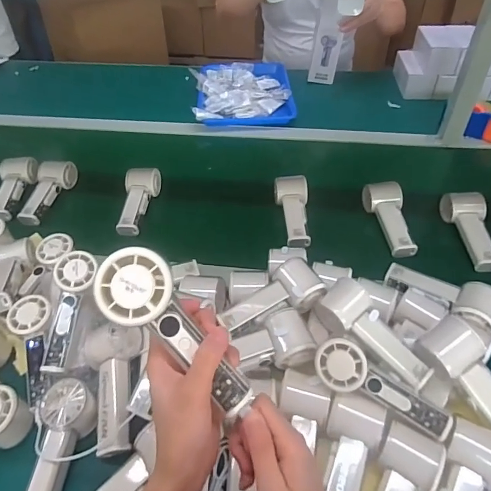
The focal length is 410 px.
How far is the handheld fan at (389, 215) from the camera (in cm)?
73.3
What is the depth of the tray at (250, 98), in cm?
113.7
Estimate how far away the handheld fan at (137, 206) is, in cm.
79.1
